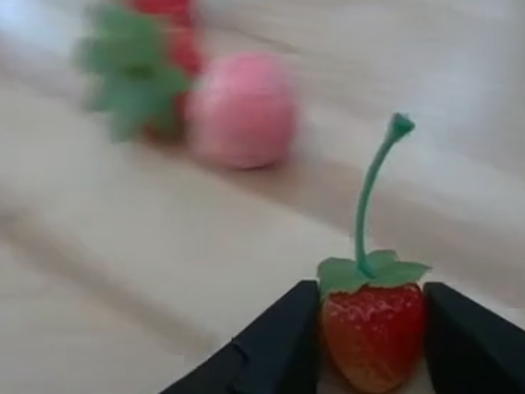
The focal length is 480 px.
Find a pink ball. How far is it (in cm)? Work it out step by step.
Pixel: (242, 106)
Edge pixels: (243, 53), (243, 167)
Size in pixels = 167 - 53 = 114 px
Physical size ~ 3.2 cm
Depth = focal length * physical size / size in pixels = 480 * 3.2 / 114 = 13.5 cm
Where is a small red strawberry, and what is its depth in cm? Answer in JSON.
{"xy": [373, 316], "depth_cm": 9.6}
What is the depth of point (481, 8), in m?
0.229
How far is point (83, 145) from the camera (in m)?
0.153
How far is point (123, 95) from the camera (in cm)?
13.9
